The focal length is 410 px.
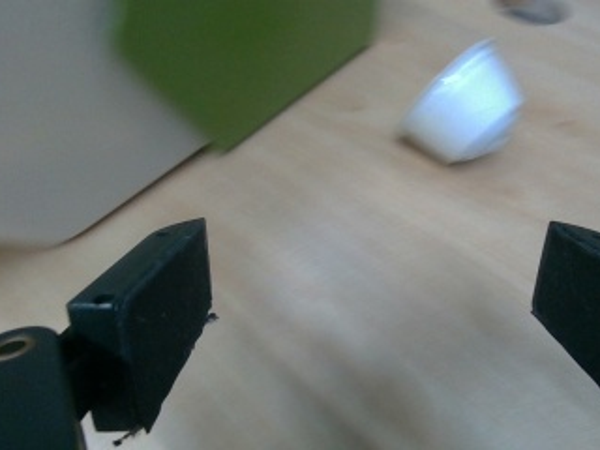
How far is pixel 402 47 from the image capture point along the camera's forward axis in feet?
0.783

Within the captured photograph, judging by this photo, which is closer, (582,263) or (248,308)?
(582,263)

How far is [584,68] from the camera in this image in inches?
9.12

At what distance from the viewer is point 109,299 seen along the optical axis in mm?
64

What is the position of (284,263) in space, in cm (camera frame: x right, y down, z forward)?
(-0.6, 1.5, 15.6)

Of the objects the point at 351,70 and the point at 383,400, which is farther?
the point at 351,70

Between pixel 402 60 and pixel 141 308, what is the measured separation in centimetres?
21.3

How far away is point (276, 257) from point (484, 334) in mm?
81

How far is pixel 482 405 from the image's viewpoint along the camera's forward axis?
0.127m

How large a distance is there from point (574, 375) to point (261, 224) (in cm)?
12.5

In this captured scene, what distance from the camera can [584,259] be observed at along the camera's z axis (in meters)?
0.075

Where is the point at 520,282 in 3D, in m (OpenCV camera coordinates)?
(0.085, 0.022, 0.151)

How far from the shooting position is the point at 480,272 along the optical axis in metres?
0.153

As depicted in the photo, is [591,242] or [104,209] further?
[104,209]

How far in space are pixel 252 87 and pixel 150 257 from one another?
0.383 feet

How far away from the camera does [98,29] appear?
0.379 feet

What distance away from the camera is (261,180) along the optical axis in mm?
178
